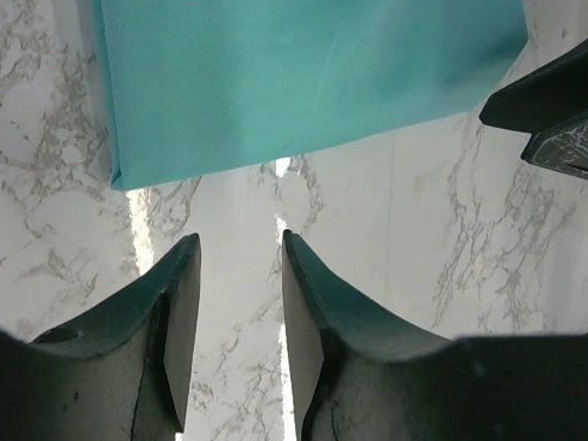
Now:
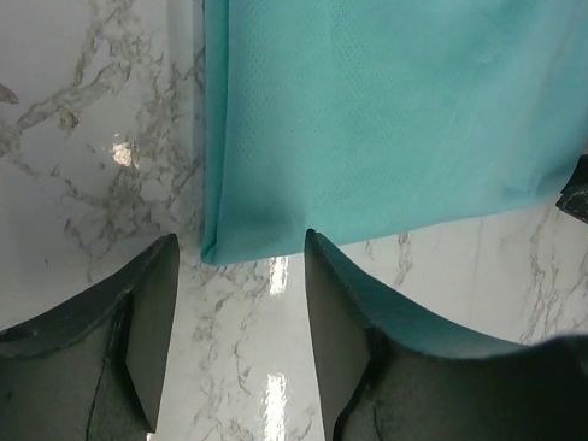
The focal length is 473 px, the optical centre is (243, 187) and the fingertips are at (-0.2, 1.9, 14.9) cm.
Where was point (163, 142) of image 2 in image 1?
[76, 115]
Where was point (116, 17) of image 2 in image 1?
[23, 19]
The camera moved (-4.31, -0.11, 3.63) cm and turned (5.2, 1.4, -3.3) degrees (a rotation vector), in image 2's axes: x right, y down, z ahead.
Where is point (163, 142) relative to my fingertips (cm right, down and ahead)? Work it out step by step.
In image 1: (76, 115)
Lens distortion: small
Corrected for the turn = (76, 115) rotated by (-5.2, -1.4, 3.3) degrees = (68, 148)
Parallax in x = 68 − 163 = -95 px
Pixels from centre = 68 − 243 = -175 px
Depth = (focal length × move right − pixels from centre × move ahead) / parallax = (473 × (-4.31) − (-175) × 3.63) / (-95) = (-2038.63 − (-635.25)) / (-95) = -1403.38 / (-95) = 14.8 cm
Right of the camera = (x − centre x) × depth / focal length = (163 − 243) × 14.8 / 473 = -2.5 cm
Down from the camera = (y − centre y) × depth / focal length = (142 − 187) × 14.8 / 473 = -1.4 cm
From the fingertips = (right, down, depth) − fingertips = (-2.5, -1.4, 14.8) − (-0.2, 1.9, 14.9) = (-2.3, -3.3, -0.1) cm
Between the fingers? no
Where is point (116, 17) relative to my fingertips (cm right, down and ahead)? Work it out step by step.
In image 1: (23, 19)
Lens distortion: small
Corrected for the turn = (23, 19) rotated by (-5.2, -1.4, 3.3) degrees = (24, 52)
Parallax in x = 24 − 116 = -92 px
Pixels from centre = 24 − 243 = -219 px
Depth = (focal length × move right − pixels from centre × move ahead) / parallax = (473 × (-4.31) − (-219) × 3.63) / (-92) = (-2038.63 − (-794.97)) / (-92) = -1243.66 / (-92) = 13.5 cm
Right of the camera = (x − centre x) × depth / focal length = (116 − 243) × 13.5 / 473 = -3.6 cm
Down from the camera = (y − centre y) × depth / focal length = (17 − 187) × 13.5 / 473 = -4.9 cm
From the fingertips = (right, down, depth) − fingertips = (-3.6, -4.9, 13.5) − (-0.2, 1.9, 14.9) = (-3.4, -6.8, -1.4) cm
Between the fingers? no
